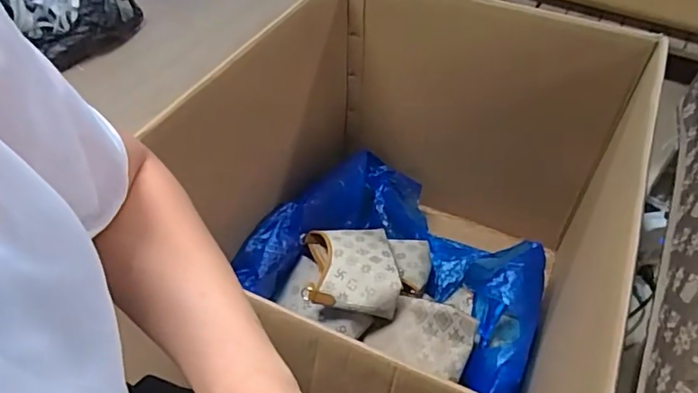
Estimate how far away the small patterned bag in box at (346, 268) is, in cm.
98.4
